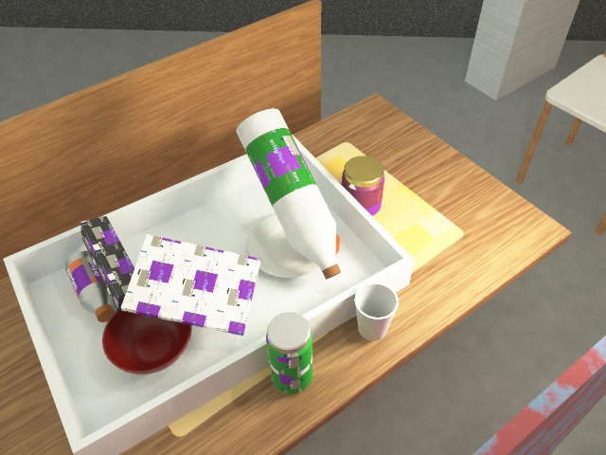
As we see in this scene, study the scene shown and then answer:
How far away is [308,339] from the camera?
2.606ft

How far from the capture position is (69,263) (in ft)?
3.279

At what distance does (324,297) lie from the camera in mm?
1004

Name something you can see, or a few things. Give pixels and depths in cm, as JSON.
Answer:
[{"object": "jar", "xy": [365, 182], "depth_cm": 105.1}, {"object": "bottle", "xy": [291, 188], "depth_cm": 95.3}, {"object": "box", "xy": [108, 257], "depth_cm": 94.8}]

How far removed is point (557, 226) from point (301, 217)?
0.530 meters

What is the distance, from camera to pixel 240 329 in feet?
2.946

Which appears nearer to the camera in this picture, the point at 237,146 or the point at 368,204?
the point at 368,204

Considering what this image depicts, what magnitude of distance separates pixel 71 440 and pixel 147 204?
45.1cm

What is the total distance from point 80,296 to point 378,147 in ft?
2.292

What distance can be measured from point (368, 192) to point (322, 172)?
10.5 centimetres

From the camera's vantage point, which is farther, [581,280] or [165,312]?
[581,280]

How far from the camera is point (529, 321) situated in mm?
1990

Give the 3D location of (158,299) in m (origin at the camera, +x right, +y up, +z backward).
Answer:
(-0.233, -0.115, -0.903)

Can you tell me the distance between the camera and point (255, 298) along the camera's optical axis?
39.62 inches

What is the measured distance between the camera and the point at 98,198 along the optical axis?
138.0 centimetres

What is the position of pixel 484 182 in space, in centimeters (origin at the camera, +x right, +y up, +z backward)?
(38.5, 9.6, -118.7)

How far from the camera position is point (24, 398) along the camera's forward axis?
0.895 metres

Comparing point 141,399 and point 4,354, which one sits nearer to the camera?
point 141,399
